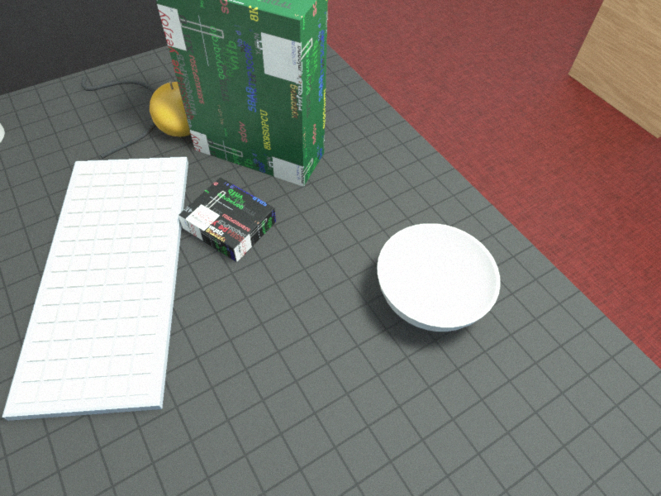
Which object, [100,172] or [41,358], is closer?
[41,358]

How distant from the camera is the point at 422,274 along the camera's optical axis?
0.529m

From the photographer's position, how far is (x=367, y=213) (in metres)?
0.580

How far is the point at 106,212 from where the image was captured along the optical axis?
1.800ft

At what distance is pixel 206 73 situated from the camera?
521mm

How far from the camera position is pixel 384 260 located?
0.499 m

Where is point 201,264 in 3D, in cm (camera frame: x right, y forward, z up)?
(-13.7, 53.3, -1.8)

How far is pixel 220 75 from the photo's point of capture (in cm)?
51.6

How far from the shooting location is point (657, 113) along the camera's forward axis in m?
1.824

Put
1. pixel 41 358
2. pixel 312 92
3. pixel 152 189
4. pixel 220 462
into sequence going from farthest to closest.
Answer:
1. pixel 152 189
2. pixel 312 92
3. pixel 41 358
4. pixel 220 462

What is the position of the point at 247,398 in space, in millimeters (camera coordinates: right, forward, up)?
(-75, 453, -135)

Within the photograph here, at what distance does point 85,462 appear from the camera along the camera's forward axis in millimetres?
418

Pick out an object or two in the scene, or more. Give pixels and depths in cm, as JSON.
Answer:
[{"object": "box", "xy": [228, 219], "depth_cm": 53.6}, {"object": "keyboard", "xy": [105, 294], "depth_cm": 49.0}, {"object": "bowl", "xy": [438, 277], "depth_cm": 52.8}]

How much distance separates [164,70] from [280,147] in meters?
0.280

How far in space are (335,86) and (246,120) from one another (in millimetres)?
208

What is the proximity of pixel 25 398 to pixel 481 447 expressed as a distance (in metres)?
0.393

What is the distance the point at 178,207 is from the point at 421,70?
173.9 centimetres

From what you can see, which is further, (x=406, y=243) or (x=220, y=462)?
(x=406, y=243)
